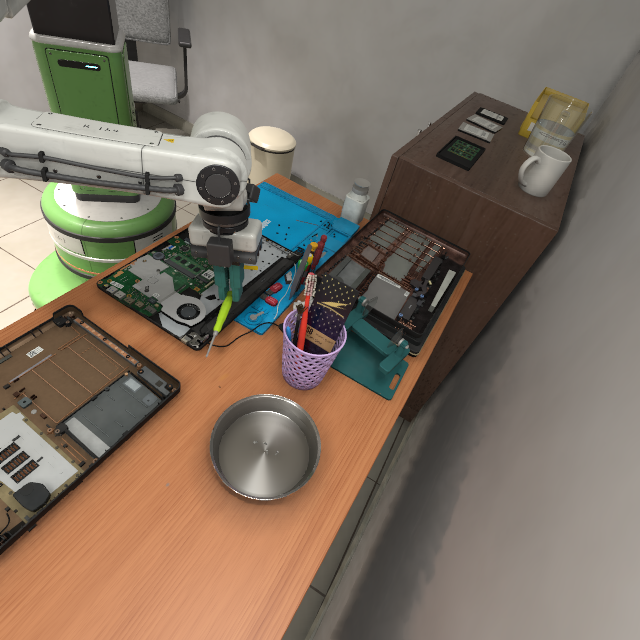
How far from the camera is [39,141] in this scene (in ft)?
1.25

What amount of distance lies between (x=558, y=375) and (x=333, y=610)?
2.692 feet

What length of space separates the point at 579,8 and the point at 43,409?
198.9 centimetres

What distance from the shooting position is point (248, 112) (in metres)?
2.36

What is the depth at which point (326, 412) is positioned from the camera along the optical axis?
0.64 m

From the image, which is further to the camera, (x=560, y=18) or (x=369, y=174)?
(x=369, y=174)

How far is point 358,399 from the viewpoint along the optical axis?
26.36 inches

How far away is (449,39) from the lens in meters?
1.67

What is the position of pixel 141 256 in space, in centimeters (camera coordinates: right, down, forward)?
(-34.3, -12.2, 77.1)

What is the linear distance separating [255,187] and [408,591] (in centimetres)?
60.9

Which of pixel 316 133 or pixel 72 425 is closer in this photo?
pixel 72 425

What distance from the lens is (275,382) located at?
0.66 metres

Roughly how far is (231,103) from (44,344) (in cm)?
221.2

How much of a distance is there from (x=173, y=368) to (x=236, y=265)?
0.20m

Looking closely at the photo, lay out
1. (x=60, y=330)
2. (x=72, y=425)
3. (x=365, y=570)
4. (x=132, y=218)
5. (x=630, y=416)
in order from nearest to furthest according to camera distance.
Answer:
1. (x=630, y=416)
2. (x=72, y=425)
3. (x=60, y=330)
4. (x=365, y=570)
5. (x=132, y=218)

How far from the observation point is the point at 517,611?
0.29 metres

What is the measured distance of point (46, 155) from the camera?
389mm

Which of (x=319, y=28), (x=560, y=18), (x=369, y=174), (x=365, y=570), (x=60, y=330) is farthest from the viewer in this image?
(x=369, y=174)

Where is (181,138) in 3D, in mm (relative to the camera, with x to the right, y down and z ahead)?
(-150, -197, 436)

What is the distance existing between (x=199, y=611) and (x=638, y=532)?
431 millimetres

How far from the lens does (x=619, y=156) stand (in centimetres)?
78.9

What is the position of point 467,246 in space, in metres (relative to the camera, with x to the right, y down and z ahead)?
(0.374, -0.186, 1.018)

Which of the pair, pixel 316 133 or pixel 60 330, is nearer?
pixel 60 330
